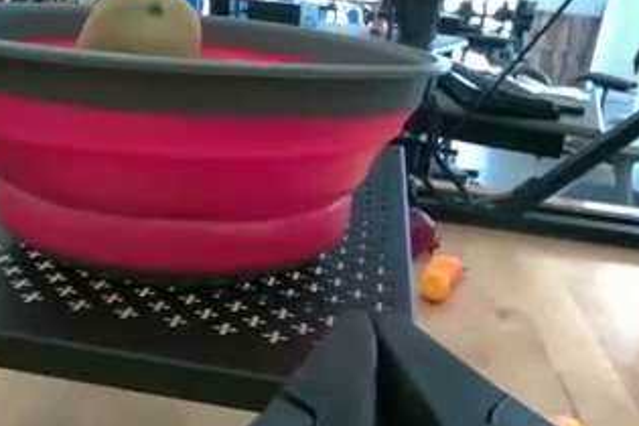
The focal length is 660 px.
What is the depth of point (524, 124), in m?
1.135
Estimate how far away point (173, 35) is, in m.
0.269
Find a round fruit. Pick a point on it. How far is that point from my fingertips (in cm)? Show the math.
Where the fingertips would meet: pixel (366, 335), depth ~ 11.0 cm
Round fruit: pixel (145, 21), depth ~ 26.3 cm
Forward = object depth - fingertip depth = 26.3 - 11.0 = 15.3 cm
Right of the fingertips ~ -7.5 cm
Down from the fingertips ~ -9.9 cm
Total distance = sqrt(forward**2 + right**2 + down**2) = sqrt(15.3**2 + (-7.5)**2 + (-9.9)**2) = 19.7 cm
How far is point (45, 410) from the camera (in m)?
0.373
